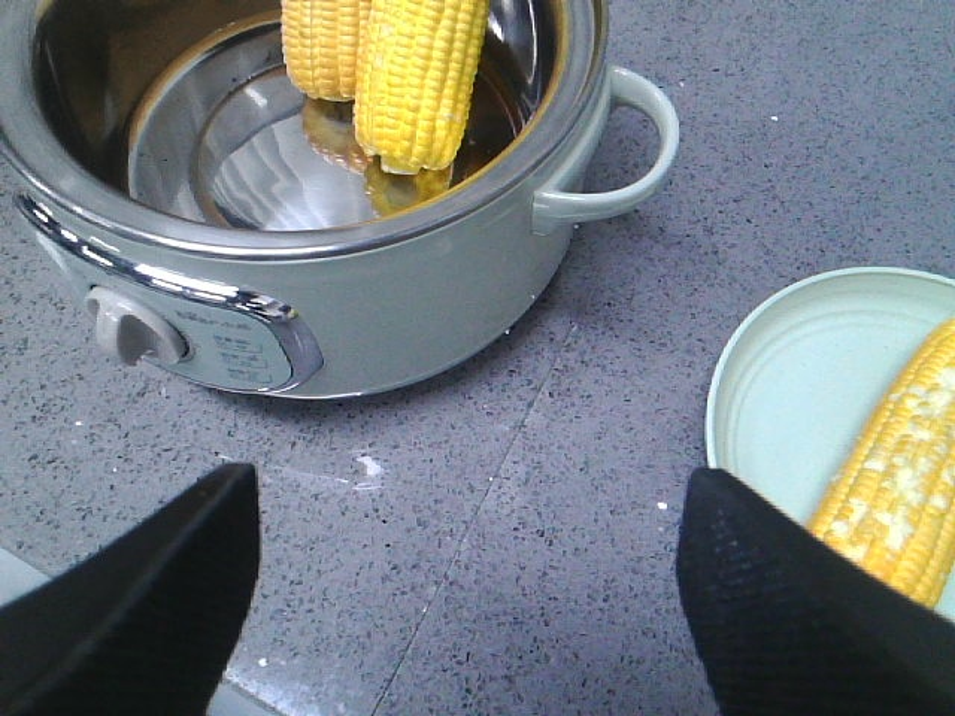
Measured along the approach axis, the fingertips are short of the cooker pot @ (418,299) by 6.1 inches.
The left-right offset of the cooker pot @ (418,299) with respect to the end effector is 0.8 inches to the left.
